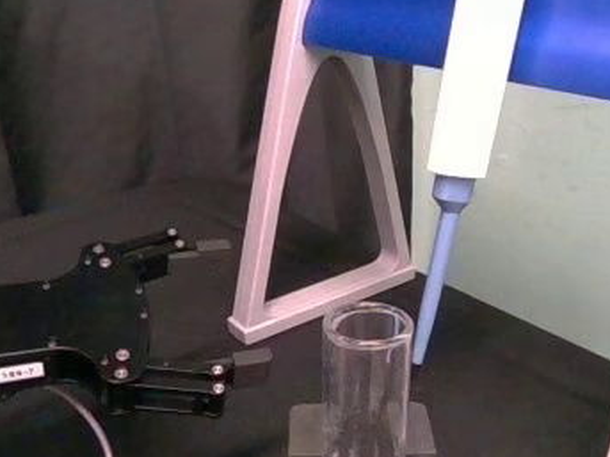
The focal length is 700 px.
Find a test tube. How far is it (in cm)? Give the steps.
Pixel: (370, 335)
Edges: (324, 434), (404, 434)
Size in the image = 404 - 324 = 80 px
Physical size: about 1.6 cm
Depth = focal length * physical size / size in the image = 700 * 1.6 / 80 = 14.0 cm
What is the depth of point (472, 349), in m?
0.493
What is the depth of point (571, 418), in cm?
42.1
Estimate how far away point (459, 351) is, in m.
0.491
